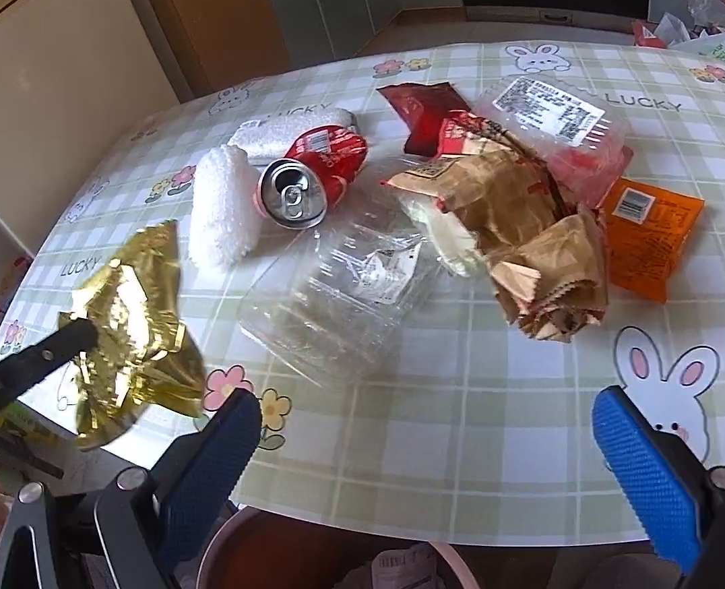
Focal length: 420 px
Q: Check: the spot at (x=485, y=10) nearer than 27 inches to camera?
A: nope
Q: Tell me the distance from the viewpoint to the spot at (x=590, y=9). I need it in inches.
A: 53.5 inches
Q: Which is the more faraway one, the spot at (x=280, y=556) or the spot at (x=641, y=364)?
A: the spot at (x=280, y=556)
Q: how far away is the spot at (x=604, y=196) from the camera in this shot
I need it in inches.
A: 10.9 inches
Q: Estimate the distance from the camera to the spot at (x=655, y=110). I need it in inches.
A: 12.8 inches
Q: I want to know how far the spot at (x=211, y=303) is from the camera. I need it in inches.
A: 13.0 inches
